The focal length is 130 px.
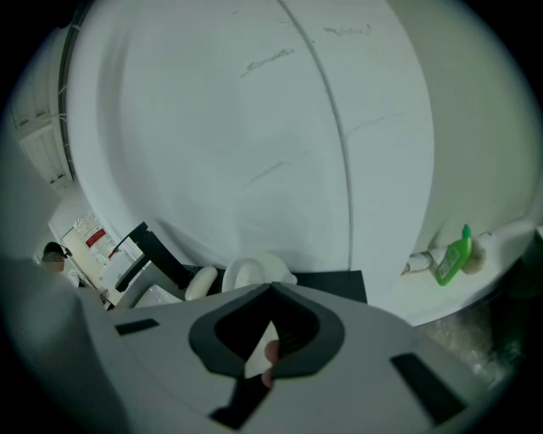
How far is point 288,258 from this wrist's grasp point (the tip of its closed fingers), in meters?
0.085

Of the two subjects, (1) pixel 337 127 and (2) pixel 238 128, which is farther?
(2) pixel 238 128

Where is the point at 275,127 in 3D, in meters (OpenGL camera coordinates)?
(0.003, 0.078, -0.099)

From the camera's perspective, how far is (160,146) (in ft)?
0.446

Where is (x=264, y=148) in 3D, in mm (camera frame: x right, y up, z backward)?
(-8, 64, -112)

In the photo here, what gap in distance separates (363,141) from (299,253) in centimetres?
14.8

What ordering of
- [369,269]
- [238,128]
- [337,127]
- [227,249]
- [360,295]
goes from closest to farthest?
[337,127] < [238,128] < [360,295] < [369,269] < [227,249]

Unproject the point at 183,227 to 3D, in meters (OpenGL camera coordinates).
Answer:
(-0.174, -0.021, -0.222)

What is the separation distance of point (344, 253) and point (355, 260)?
0.022 m

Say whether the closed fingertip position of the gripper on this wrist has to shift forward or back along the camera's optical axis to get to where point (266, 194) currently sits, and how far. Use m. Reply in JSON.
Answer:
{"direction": "forward", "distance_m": 0.031}

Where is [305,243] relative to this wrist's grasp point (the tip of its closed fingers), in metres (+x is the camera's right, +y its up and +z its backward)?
(0.049, 0.018, -0.055)

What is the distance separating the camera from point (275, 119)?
0.311ft

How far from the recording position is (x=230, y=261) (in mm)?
236

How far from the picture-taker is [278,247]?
0.178 meters

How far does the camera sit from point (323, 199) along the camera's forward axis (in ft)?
0.404

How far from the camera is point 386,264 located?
14.2 centimetres

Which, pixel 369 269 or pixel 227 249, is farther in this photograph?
pixel 227 249

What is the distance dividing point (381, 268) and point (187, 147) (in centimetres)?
30.9

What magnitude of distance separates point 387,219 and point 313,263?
0.367 ft

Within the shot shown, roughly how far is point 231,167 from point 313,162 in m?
0.085

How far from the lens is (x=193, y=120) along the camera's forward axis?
0.358 feet

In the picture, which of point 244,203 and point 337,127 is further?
point 244,203

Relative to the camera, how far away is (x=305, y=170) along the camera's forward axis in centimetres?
11.3

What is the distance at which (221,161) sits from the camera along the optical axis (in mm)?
130

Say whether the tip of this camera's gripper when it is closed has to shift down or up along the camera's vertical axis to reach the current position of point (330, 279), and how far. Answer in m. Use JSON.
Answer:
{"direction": "down", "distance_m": 0.036}

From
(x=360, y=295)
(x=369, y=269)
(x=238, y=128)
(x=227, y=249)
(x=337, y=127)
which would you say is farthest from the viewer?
(x=227, y=249)
